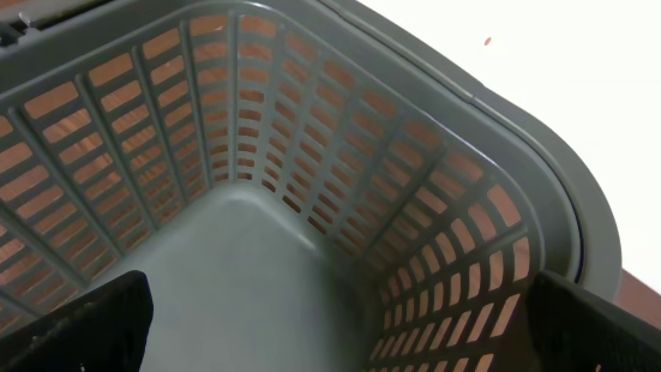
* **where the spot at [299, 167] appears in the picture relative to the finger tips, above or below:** above
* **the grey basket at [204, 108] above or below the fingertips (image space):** above
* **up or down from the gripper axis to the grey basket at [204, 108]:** down
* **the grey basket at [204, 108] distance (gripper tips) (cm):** 23.9
